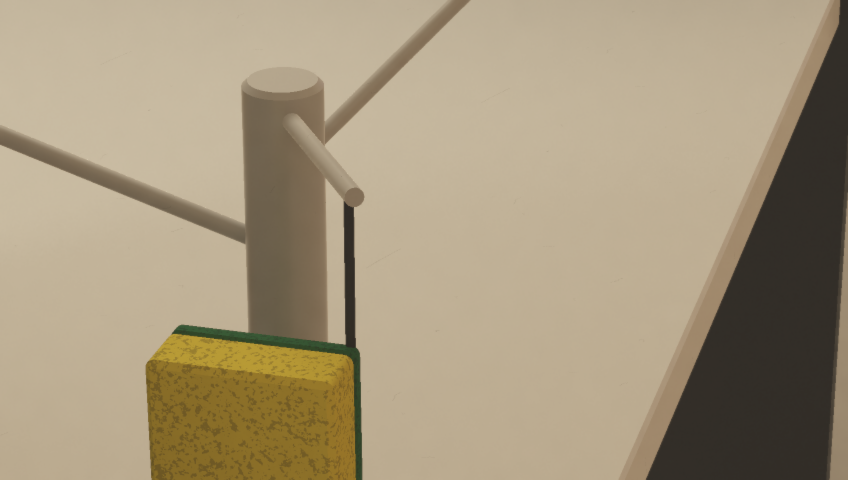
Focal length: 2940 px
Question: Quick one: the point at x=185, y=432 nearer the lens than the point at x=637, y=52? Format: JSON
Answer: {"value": true}

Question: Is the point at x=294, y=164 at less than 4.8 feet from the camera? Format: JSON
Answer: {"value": true}

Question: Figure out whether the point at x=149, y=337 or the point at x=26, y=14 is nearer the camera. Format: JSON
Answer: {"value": "point at x=149, y=337"}

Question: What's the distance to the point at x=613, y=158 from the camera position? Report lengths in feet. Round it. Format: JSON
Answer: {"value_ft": 5}

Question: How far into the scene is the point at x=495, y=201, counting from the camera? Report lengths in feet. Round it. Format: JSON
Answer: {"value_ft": 5}

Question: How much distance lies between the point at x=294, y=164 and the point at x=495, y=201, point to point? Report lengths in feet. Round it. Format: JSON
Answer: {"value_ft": 2}

